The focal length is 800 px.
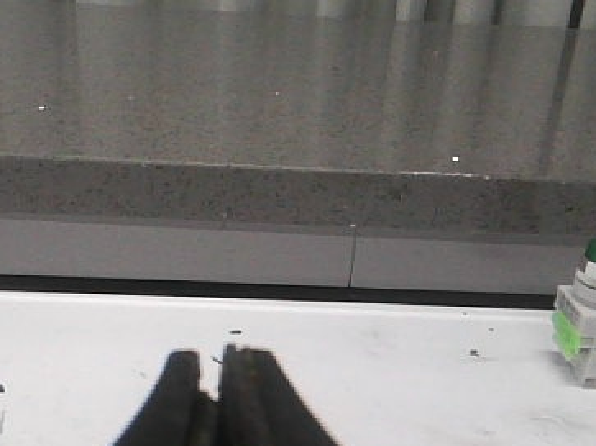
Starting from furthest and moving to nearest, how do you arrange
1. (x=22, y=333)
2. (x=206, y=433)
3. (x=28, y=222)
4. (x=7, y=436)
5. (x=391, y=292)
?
(x=391, y=292) > (x=28, y=222) > (x=22, y=333) > (x=7, y=436) > (x=206, y=433)

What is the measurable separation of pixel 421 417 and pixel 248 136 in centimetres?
22.9

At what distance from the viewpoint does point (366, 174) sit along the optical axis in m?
0.512

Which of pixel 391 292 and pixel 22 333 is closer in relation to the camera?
pixel 22 333

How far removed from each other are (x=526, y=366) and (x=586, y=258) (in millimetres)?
76

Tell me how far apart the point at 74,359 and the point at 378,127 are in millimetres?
287

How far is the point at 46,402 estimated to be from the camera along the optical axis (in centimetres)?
41.6

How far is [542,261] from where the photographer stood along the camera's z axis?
1.805ft

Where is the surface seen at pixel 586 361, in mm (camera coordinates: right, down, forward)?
(161, 78, 473)

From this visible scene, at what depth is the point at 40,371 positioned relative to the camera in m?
0.442

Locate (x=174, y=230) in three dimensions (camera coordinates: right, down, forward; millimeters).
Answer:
(-81, 5, 525)

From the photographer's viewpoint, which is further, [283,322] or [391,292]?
[391,292]

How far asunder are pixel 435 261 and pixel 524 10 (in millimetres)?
713

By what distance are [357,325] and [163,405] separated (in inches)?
16.80

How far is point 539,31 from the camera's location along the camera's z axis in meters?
1.083

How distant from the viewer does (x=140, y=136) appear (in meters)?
0.543

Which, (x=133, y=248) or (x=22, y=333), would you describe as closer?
(x=22, y=333)

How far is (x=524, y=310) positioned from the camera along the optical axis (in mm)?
564

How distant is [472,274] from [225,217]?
0.173 m

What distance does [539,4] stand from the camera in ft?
3.739

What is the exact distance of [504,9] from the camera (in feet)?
3.827

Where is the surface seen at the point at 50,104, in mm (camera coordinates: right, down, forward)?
(-188, -90, 598)

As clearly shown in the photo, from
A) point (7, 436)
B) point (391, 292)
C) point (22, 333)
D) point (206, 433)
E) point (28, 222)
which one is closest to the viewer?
point (206, 433)
